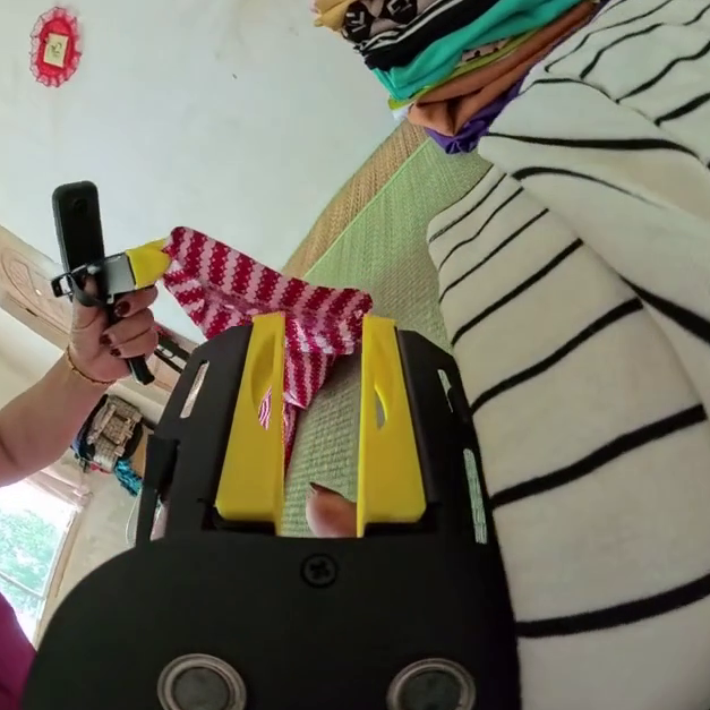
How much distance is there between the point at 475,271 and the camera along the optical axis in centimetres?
11.9

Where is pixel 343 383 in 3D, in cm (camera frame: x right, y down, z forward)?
(-1.1, 2.8, 31.6)

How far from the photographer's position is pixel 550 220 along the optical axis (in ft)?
0.292

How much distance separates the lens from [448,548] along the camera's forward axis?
0.173 feet

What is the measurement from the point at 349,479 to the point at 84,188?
338mm

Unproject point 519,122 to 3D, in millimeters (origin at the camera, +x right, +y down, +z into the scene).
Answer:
(72, -94, 102)

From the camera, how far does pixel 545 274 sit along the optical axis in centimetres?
8.4

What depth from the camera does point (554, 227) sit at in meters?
0.086

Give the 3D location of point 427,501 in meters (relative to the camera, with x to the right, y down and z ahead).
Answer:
(0.016, 0.032, 0.067)

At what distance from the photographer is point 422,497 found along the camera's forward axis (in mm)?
67

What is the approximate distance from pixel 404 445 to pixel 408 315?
0.204 meters

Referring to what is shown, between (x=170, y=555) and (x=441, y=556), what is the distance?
4.8 centimetres

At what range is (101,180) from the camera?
774 millimetres

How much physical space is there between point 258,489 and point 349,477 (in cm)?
18.7

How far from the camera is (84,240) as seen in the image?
0.211 m

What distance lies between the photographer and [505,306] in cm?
9.4

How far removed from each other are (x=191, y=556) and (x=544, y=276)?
109 millimetres
